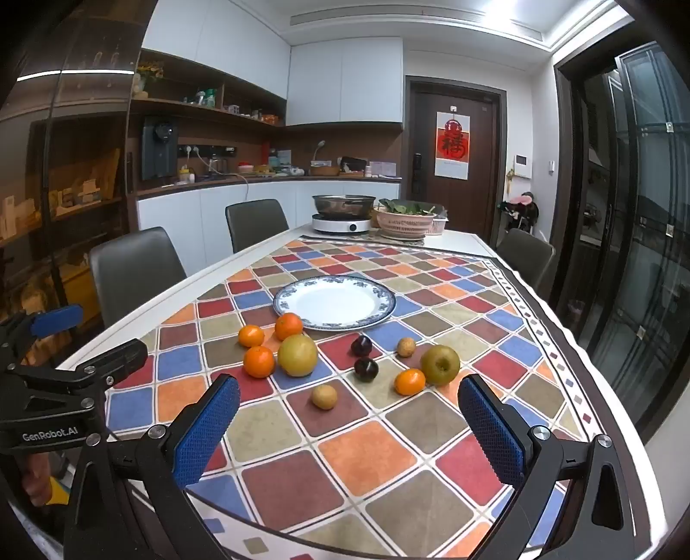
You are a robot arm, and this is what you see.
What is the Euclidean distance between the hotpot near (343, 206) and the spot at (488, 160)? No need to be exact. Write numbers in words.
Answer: Two hundred two centimetres
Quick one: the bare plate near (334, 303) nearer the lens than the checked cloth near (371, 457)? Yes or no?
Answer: No
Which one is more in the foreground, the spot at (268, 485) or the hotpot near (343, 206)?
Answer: The spot at (268, 485)
